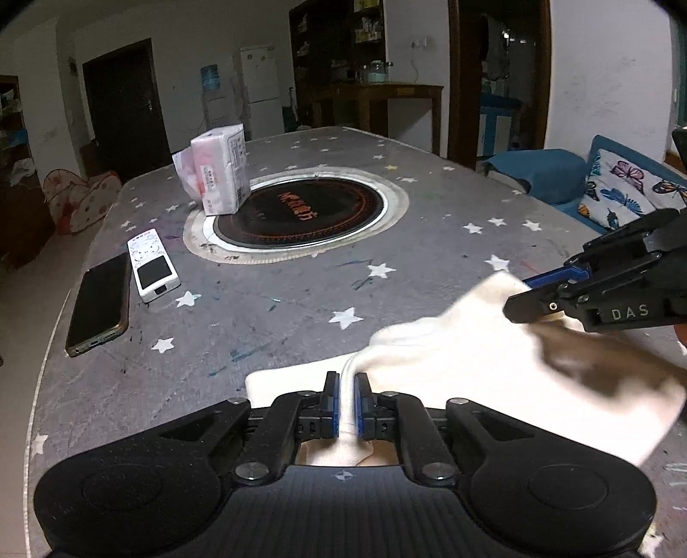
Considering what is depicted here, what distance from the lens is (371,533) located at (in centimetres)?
4.5

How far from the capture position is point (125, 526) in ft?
0.12

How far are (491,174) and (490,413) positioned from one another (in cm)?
131.9

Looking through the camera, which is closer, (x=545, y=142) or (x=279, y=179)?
(x=279, y=179)

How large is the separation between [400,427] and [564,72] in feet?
6.96

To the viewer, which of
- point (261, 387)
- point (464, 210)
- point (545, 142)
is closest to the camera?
point (261, 387)

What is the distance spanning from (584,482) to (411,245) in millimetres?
297

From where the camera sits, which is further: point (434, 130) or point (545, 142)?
point (434, 130)

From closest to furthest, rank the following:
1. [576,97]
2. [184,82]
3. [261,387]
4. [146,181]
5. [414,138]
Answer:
1. [261,387]
2. [146,181]
3. [576,97]
4. [414,138]
5. [184,82]

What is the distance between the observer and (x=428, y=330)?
0.688ft

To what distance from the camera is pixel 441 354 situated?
0.19 meters

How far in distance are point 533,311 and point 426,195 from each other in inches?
11.52

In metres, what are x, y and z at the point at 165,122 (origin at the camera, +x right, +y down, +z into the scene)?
(-2.489, -2.495, 3.380)

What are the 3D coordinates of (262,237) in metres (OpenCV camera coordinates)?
(-0.098, -0.077, 0.366)

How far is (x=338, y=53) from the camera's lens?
10.050 ft

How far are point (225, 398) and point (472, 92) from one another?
2.70 metres

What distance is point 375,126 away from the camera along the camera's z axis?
289.2 centimetres

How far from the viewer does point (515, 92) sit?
273.7 cm

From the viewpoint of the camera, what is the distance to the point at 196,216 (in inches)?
17.03

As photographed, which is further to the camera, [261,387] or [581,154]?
[581,154]

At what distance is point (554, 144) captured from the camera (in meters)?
1.46

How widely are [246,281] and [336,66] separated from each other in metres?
4.25

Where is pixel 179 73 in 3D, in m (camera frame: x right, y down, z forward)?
(-2.266, -3.125, 3.065)
